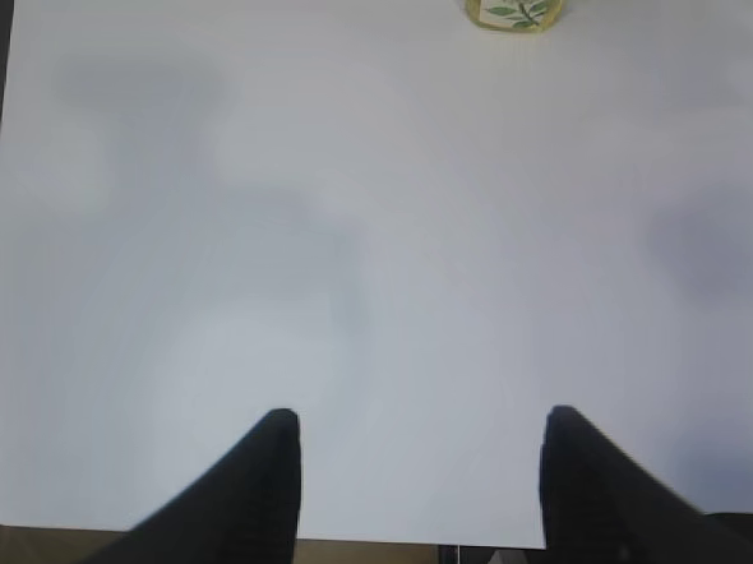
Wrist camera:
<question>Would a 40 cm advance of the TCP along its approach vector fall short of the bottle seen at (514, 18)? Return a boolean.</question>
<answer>False</answer>
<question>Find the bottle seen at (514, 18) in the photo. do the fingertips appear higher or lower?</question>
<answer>In the photo, the fingertips appear lower than the bottle seen at (514, 18).</answer>
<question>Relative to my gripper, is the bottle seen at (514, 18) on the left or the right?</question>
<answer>That's right.</answer>
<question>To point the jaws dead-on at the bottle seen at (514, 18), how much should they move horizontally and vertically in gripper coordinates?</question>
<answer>Move the gripper 6.0 cm to the right and 8.7 cm up.</answer>
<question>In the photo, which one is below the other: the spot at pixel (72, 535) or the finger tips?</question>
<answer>The spot at pixel (72, 535) appears below the finger tips in the photo.</answer>
